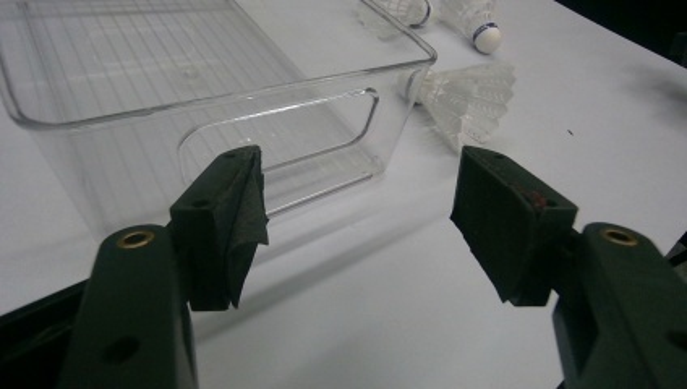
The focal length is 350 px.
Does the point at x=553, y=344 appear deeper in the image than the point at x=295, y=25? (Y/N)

N

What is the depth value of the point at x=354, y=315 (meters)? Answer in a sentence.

It's about 0.160 metres away.

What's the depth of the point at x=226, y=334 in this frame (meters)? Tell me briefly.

0.143 metres, roughly.

